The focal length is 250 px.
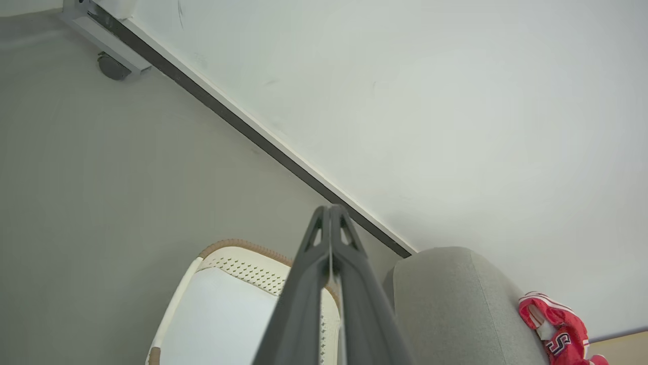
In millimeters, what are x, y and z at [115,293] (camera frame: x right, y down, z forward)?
(-330, 157, 375)

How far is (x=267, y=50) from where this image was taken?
608 mm

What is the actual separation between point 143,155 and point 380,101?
1.874ft

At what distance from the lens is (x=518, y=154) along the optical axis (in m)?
0.679

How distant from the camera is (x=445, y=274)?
0.603 meters

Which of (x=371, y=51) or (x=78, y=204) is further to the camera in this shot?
(x=371, y=51)

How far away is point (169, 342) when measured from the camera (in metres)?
0.340

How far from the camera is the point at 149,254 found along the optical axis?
1.424 ft

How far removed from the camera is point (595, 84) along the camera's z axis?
54.4cm

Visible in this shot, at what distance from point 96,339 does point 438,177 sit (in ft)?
2.766

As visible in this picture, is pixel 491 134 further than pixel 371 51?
Yes

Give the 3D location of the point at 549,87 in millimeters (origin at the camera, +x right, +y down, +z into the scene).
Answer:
(530, -252, 567)

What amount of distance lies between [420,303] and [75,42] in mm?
1020

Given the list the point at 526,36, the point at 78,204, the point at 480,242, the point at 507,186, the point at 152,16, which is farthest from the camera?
the point at 480,242

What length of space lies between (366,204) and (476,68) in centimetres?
49.9

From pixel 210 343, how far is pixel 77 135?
0.457m

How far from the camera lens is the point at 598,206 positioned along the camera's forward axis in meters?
0.738

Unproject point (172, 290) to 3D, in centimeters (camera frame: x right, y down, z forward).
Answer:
(-27.0, 17.0, 43.0)

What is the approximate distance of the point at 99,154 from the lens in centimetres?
46.0

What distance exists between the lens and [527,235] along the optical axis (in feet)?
2.809

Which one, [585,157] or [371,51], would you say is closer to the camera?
[371,51]

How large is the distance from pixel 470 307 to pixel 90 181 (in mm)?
786

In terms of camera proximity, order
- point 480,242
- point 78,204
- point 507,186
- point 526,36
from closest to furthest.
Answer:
point 78,204 < point 526,36 < point 507,186 < point 480,242
